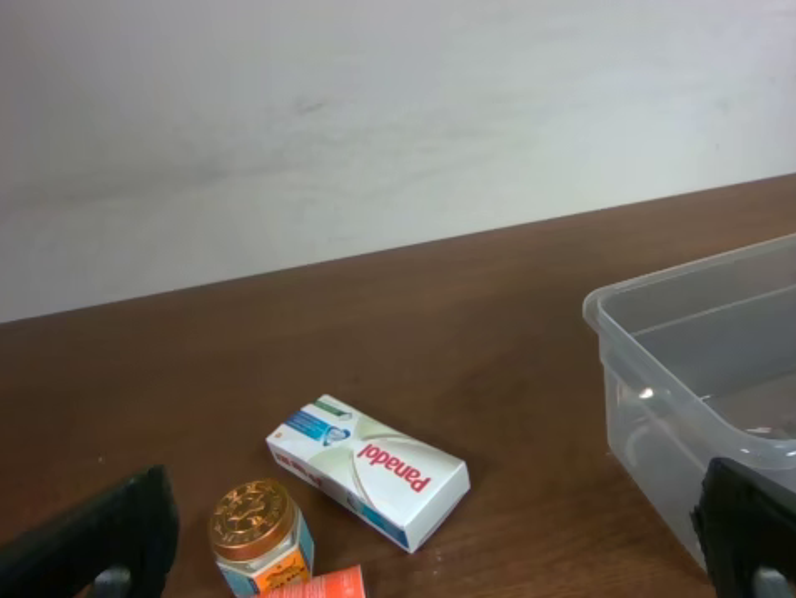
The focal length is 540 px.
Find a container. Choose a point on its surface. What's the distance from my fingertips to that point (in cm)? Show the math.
Where the fingertips would meet: pixel (436, 491), depth ≈ 9.5 cm
Container: pixel (261, 537), depth ≈ 23.8 cm
Forward = object depth - fingertip depth = 23.8 - 9.5 = 14.3 cm
Right of the fingertips ≈ -7.9 cm
Down from the fingertips ≈ 7.1 cm
Straight-line distance = √(forward² + right² + down²) = √(14.3² + (-7.9)² + 7.1²) = 17.8 cm
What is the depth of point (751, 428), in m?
0.321
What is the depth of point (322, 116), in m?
0.550
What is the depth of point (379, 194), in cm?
59.3
